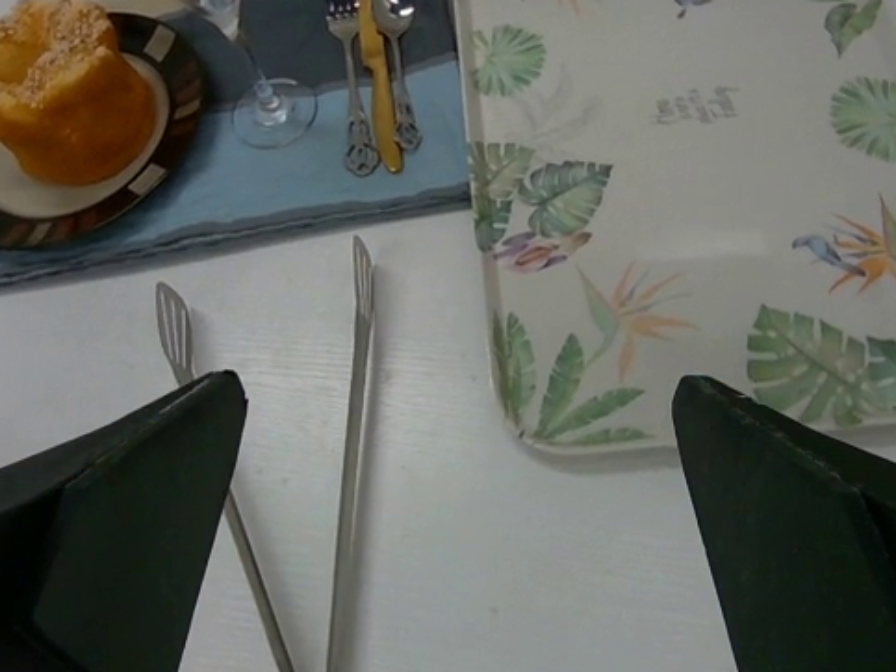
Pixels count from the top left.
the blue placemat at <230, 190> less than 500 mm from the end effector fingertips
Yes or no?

yes

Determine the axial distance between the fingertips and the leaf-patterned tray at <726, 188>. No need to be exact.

11 in

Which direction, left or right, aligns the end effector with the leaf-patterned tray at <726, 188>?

right

